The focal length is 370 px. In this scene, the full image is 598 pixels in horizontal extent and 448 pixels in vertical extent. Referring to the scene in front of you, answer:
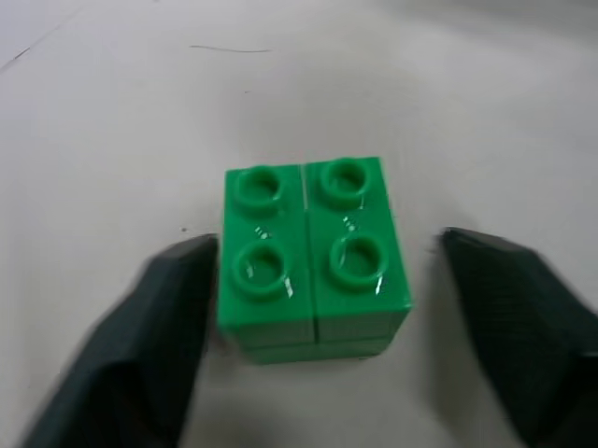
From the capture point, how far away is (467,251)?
3.39 inches

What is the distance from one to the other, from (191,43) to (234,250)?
0.12 meters

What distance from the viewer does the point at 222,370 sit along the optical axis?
8.6 centimetres

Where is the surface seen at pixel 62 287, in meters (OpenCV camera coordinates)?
(-0.066, 0.018, 0.101)

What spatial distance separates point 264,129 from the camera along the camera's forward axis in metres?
0.13

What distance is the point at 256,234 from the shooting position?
0.253ft

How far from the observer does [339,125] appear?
0.12 meters

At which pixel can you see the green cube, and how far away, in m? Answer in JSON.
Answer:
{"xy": [312, 259], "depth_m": 0.073}

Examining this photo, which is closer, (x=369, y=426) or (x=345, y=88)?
(x=369, y=426)

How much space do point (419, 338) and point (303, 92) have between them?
92 millimetres

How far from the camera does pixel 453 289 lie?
0.308ft

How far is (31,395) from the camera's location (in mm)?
88

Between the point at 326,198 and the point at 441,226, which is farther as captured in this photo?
the point at 441,226

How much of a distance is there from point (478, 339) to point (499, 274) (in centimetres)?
1.6

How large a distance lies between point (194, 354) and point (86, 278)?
4.5cm

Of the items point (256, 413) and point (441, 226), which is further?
point (441, 226)

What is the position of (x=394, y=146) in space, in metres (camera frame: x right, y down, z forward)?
(0.030, -0.025, 0.117)

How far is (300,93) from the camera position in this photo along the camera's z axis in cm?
13.3
